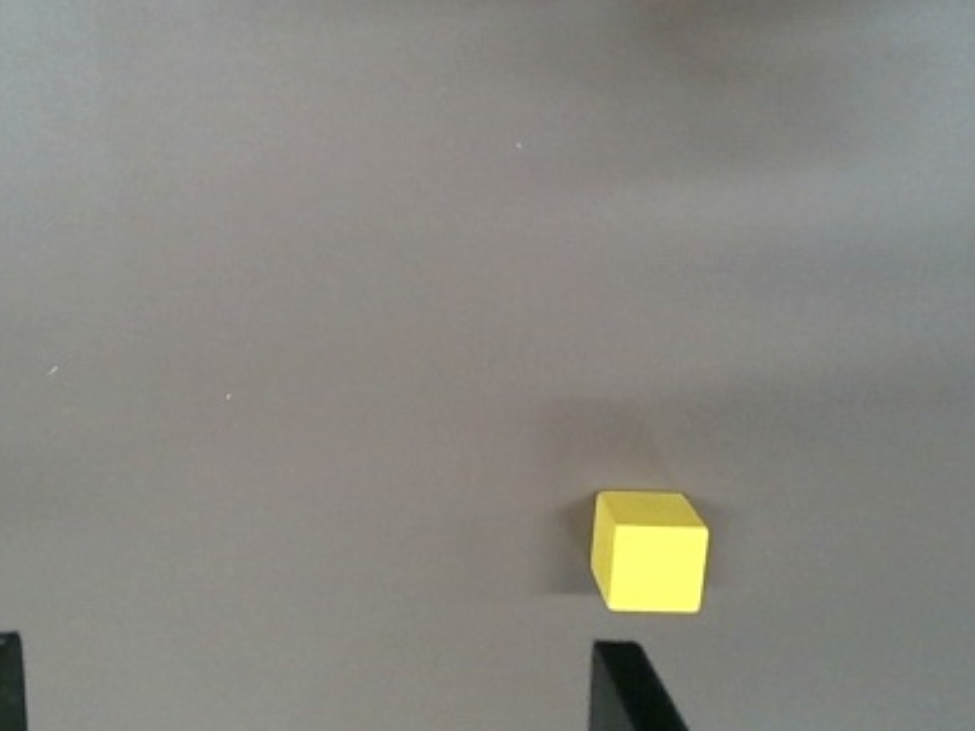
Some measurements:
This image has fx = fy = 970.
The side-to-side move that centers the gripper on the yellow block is 0.15 metres right.
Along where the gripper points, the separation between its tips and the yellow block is 0.32 metres.
